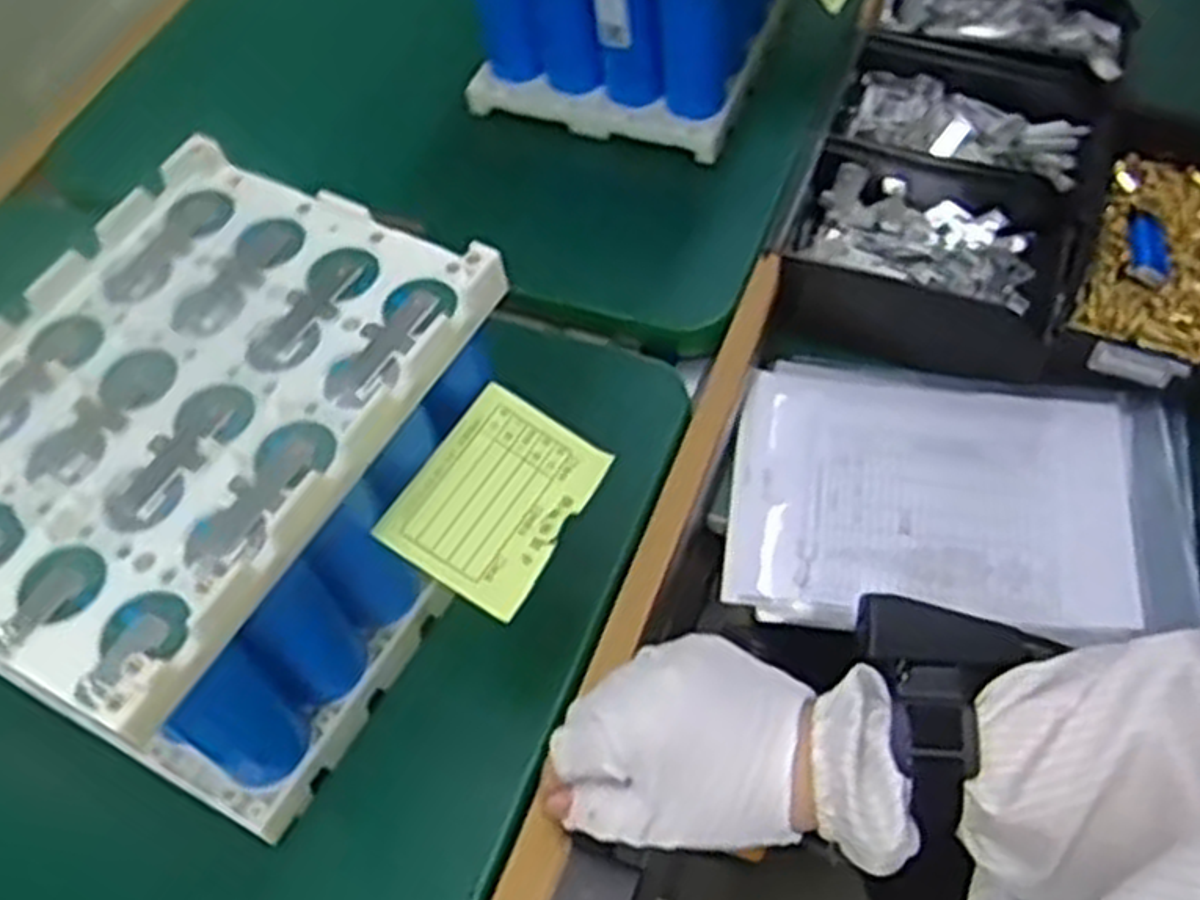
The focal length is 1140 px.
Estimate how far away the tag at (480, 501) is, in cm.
50.7
